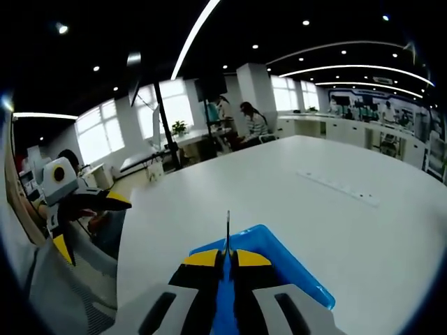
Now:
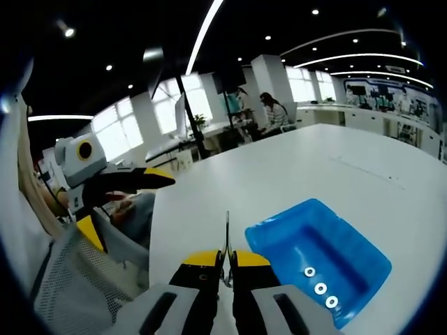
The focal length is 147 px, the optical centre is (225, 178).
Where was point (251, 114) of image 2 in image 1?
[230, 123]
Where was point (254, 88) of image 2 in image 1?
[237, 97]
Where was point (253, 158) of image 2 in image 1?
[222, 173]
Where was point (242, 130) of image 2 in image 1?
[220, 139]
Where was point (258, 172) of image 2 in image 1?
[223, 188]
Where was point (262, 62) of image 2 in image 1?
[247, 70]
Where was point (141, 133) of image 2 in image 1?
[122, 137]
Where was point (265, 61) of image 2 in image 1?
[250, 70]
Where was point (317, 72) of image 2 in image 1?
[302, 82]
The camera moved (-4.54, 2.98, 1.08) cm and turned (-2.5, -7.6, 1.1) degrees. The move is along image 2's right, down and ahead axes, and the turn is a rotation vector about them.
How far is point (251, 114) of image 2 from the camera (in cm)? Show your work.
Same point in image 1: (230, 123)
Lens distortion: too large to triangulate
Depth ≈ 217.8 cm
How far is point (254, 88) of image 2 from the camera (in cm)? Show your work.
Same point in image 1: (237, 97)
Lens distortion: too large to triangulate
Depth ≈ 405.5 cm
